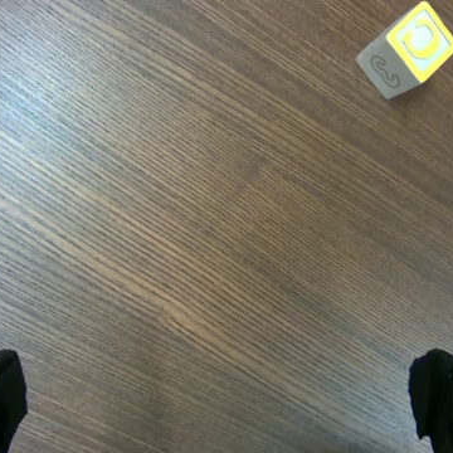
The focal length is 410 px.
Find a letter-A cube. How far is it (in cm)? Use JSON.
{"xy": [415, 45], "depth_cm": 19.8}
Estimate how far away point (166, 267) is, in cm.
20.9
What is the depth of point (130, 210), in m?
0.206
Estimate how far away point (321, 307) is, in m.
0.225
